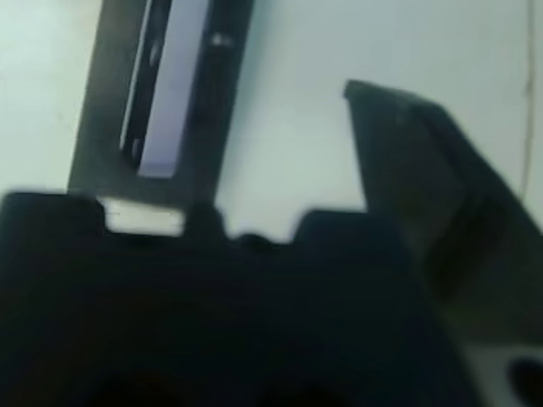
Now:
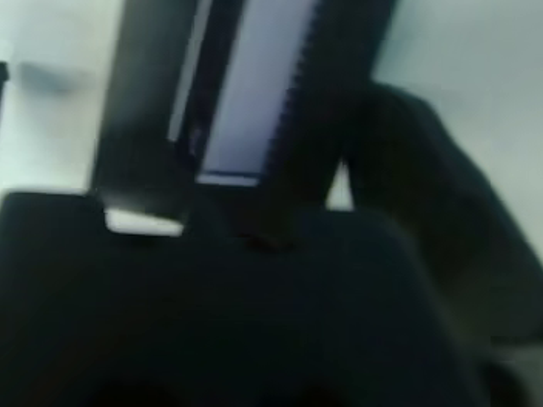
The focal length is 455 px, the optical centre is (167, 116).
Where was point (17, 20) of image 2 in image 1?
[27, 82]
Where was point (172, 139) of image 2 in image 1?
[120, 147]
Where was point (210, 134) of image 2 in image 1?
[143, 146]
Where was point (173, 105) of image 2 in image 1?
[118, 125]
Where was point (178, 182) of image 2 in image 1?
[121, 173]
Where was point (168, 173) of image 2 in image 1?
[115, 167]
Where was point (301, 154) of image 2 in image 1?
[195, 154]
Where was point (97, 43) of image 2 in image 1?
[77, 96]
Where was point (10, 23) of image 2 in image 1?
[22, 84]
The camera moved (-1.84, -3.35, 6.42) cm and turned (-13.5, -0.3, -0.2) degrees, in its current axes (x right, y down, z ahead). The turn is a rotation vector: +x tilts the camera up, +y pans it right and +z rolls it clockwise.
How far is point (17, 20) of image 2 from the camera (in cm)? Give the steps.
Match in image 1: (27, 82)
Lens distortion: small
Corrected for the turn = (27, 82) rotated by (13.5, 0.3, 0.2) degrees = (23, -30)
Parallax in y = -30 − 20 = -50 px
Pixels from centre = -30 − 116 = -146 px
Depth = (focal length × move down − pixels from centre × move ahead) ÷ parallax = (455 × (-3.35) − (-146) × 6.42) ÷ (-50) = (-1524.25 − (-937.32)) ÷ (-50) = -586.93 ÷ (-50) = 11.7 cm
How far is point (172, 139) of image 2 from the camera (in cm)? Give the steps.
Match in image 1: (120, 147)
Lens distortion: small
Corrected for the turn = (120, 147) rotated by (13.5, 0.3, 0.2) degrees = (122, 39)
Parallax in y = 39 − 139 = -100 px
Pixels from centre = 39 − 116 = -77 px
Depth = (focal length × move down − pixels from centre × move ahead) ÷ parallax = (455 × (-3.35) − (-77) × 6.42) ÷ (-100) = (-1524.25 − (-494.34)) ÷ (-100) = -1029.91 ÷ (-100) = 10.3 cm
